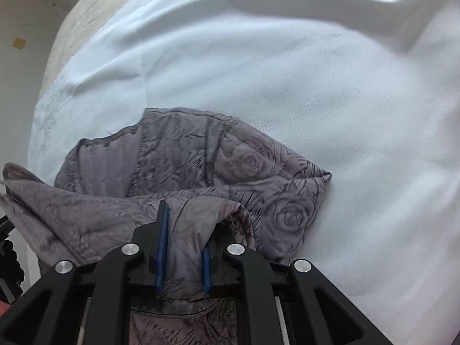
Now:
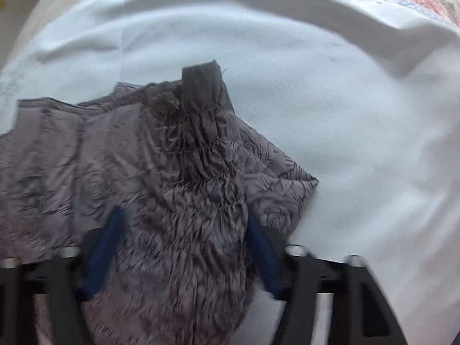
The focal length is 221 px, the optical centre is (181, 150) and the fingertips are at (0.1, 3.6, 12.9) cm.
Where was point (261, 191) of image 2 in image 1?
[277, 193]
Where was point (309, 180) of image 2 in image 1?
[322, 176]
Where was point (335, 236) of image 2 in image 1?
[354, 226]
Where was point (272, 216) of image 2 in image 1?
[289, 214]
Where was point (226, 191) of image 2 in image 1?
[243, 197]
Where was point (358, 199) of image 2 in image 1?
[373, 186]
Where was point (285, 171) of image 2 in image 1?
[299, 170]
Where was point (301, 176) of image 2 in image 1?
[315, 173]
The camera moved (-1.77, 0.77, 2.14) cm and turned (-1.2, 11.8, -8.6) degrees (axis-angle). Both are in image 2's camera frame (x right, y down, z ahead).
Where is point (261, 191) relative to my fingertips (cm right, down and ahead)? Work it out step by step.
Same point in image 1: (277, 193)
Lens distortion: small
Without the rotation = (277, 193) rotated by (1.2, -11.8, 8.6) degrees = (220, 195)
Shift in x = 220 − 261 = -41 px
Pixels from centre = 220 − 181 = 39 px
Depth = (focal length × move right − pixels from centre × move ahead) / shift = (221 × (-1.77) − 39 × 2.14) / (-41) = (-391.17 − 83.46) / (-41) = -474.63 / (-41) = 11.6 cm
Right of the camera ≈ 4.5 cm
Down from the camera ≈ 2.3 cm
Offset = (right, down, depth) − fingertips = (4.5, 2.3, 11.6) − (0.1, 3.6, 12.9) = (4.4, -1.3, -1.3) cm
Between the fingers? maybe
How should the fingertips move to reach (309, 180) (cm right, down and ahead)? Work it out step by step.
Same point in image 1: (322, 176)
Lens distortion: too large to triangulate
Depth ≈ 12.6 cm
Right of the camera ≈ 8.4 cm
Down from the camera ≈ 2.0 cm
Offset = (right, down, depth) − fingertips = (8.4, 2.0, 12.6) − (0.1, 3.6, 12.9) = (8.3, -1.6, -0.3) cm
Between the fingers? no
